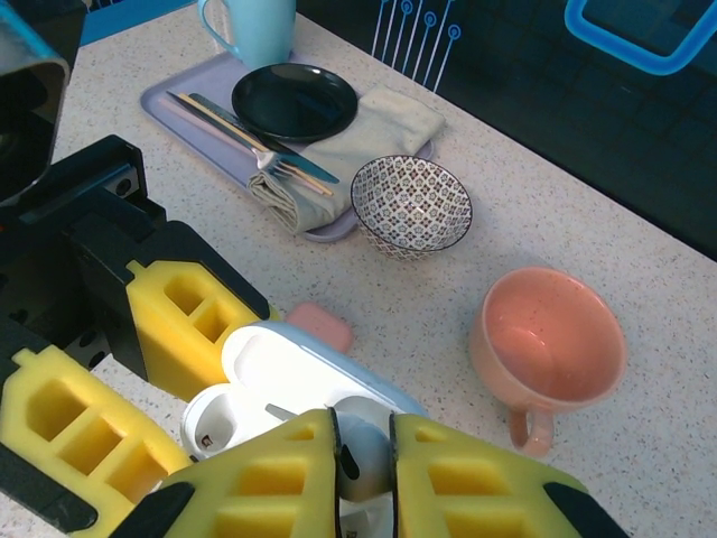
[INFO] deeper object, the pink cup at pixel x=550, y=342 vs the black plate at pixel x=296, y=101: the black plate
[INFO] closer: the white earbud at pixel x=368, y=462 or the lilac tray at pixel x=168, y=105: the white earbud
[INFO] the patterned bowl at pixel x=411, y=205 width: 4.3 inches
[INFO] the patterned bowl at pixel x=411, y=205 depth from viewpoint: 18.4 inches
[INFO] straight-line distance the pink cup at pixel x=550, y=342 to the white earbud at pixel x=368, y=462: 14.4 inches
